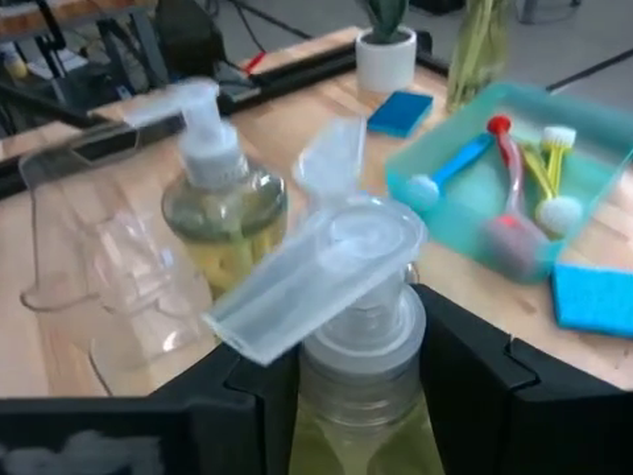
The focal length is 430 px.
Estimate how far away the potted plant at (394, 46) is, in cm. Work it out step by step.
True size ≈ 9.2 cm
Edges: (356, 46), (416, 46)
Size in the image = 416 - 356 = 60 px
Depth = focal length * true size / size in the image = 430 * 9.2 / 60 = 65.9 cm
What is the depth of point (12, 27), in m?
1.248
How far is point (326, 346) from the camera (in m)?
0.087
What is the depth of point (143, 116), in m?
0.167
